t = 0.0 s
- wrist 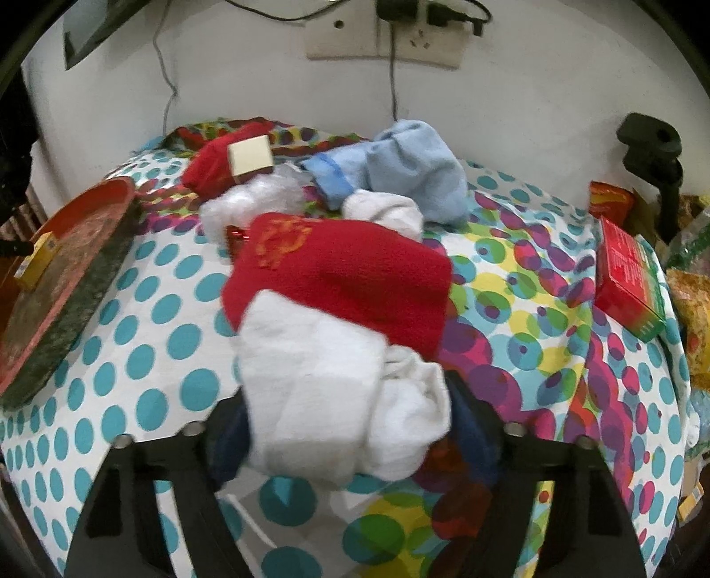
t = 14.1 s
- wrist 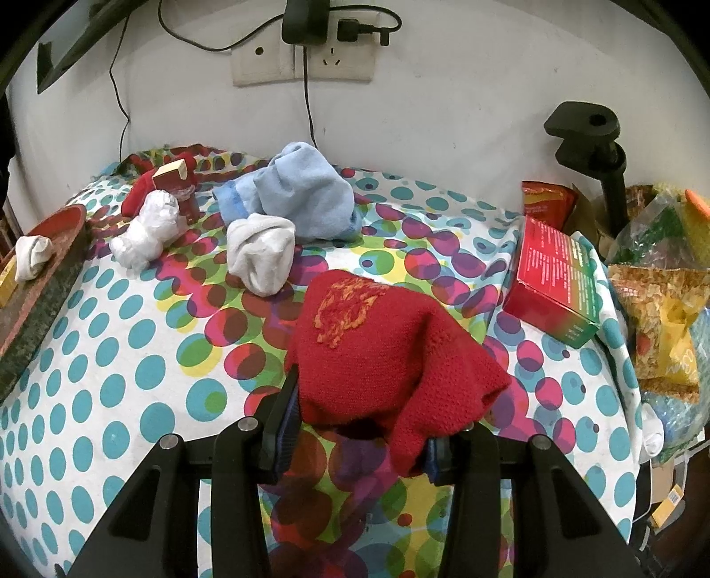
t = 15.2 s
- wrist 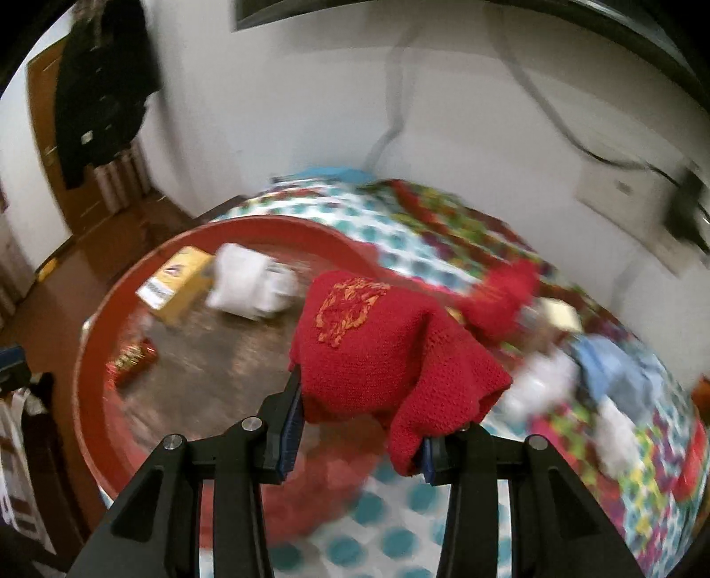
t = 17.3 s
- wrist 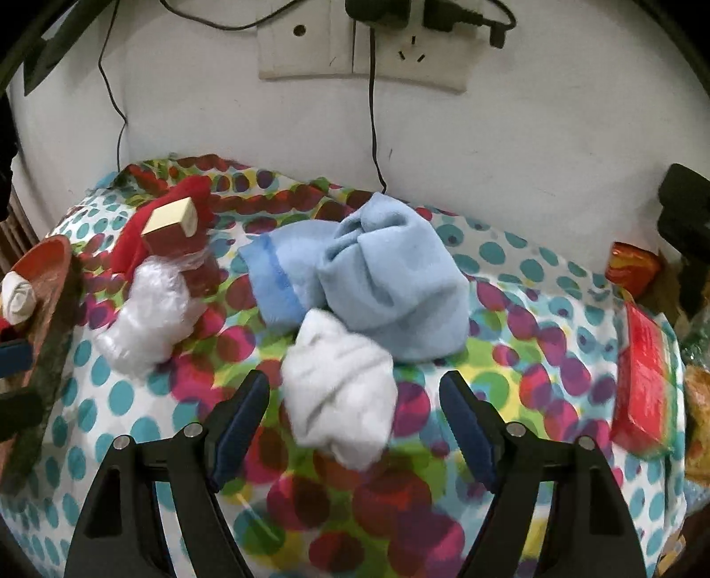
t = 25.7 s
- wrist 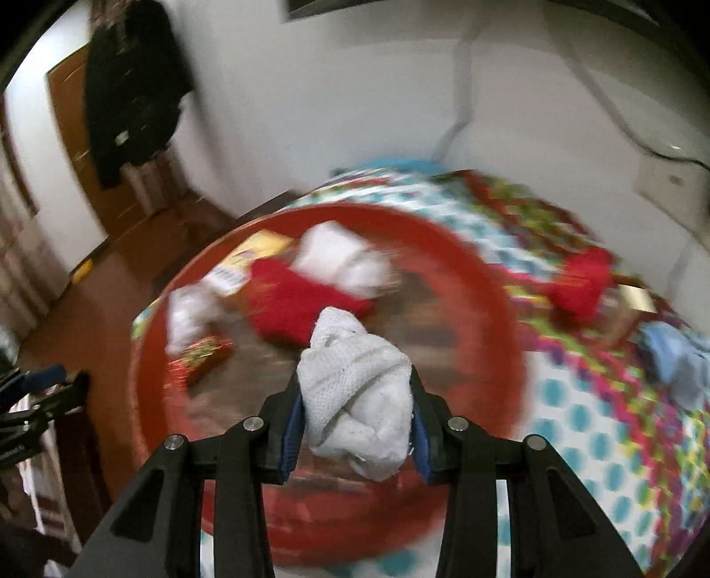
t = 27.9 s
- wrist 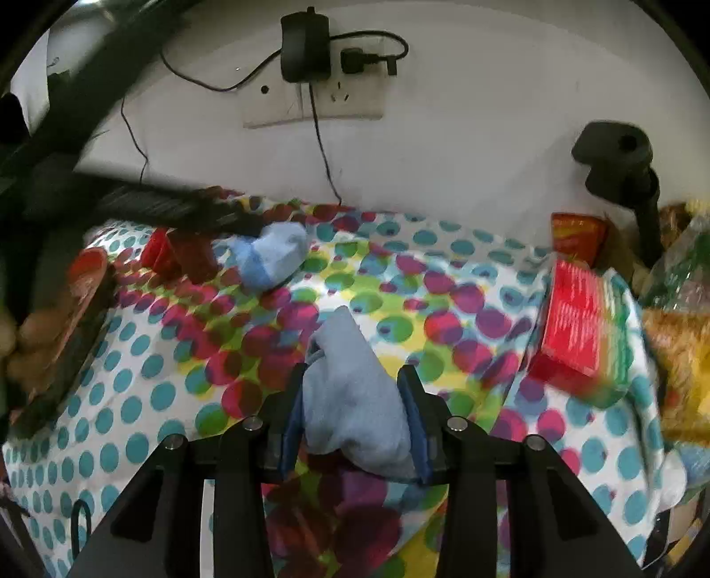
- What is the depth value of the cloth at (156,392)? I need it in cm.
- 15.4 centimeters or so.
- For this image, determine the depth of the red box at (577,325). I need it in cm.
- 13.4 centimeters from the camera.
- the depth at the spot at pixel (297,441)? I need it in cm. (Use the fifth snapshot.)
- The depth is 8.3 centimeters.
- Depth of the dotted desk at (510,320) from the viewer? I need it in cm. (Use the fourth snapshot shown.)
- That's 15.9 centimeters.
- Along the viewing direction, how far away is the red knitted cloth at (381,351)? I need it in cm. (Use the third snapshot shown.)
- Roughly 8.3 centimeters from the viewpoint.
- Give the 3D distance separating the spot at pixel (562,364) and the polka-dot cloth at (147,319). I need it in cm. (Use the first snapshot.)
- They're about 25.2 centimeters apart.
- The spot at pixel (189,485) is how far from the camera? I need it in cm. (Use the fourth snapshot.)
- The camera is 4.8 centimeters from the spot at pixel (189,485).
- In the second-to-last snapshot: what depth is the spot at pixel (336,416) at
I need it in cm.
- Maybe 8.5 centimeters.
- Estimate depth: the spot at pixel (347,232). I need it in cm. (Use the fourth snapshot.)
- Estimated at 12.4 centimeters.
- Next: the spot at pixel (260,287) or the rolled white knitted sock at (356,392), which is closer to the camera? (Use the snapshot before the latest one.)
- Closer: the rolled white knitted sock at (356,392)
